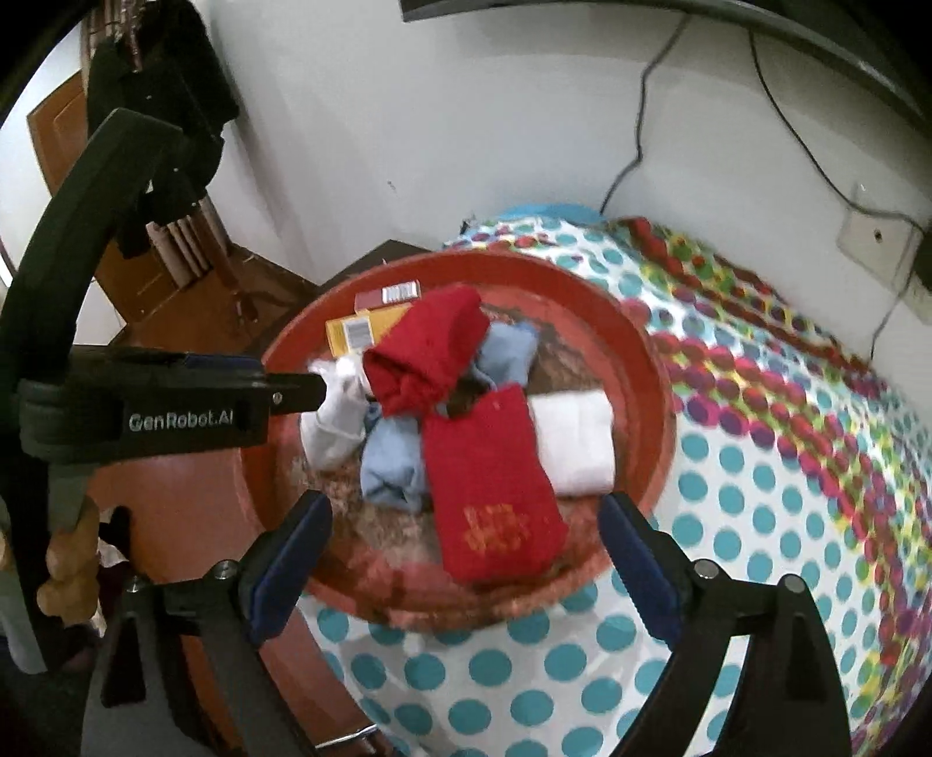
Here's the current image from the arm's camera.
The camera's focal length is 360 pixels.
Am I right that the red towel located at (500,524) is wider than 11 cm? (Y/N)
Answer:
N.
Quick check: how far is the red towel located at (500,524) from the polka-dot cloth located at (539,676) (cm)?
Answer:
10.2 cm.
